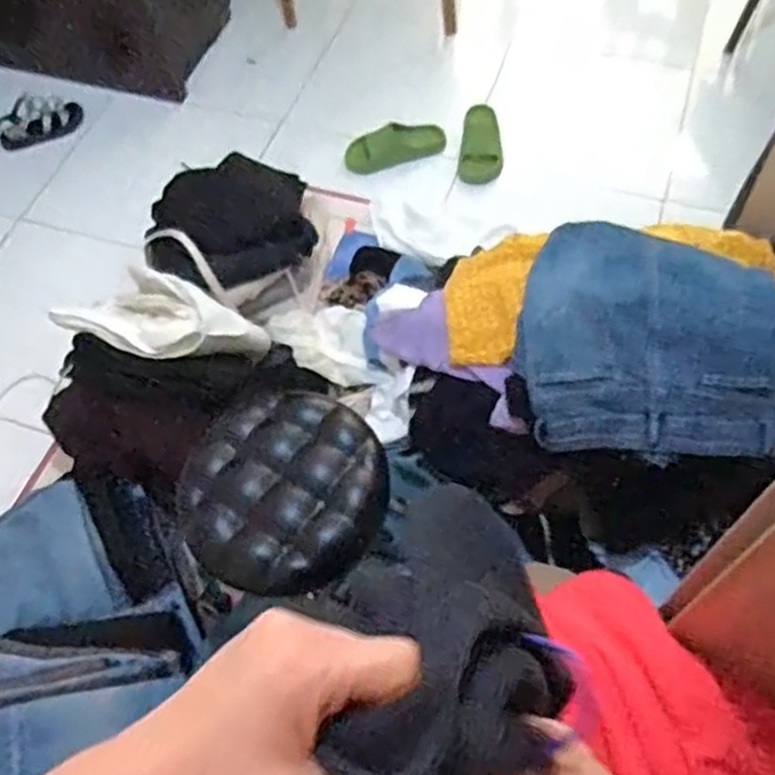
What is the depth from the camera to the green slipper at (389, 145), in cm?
187.2
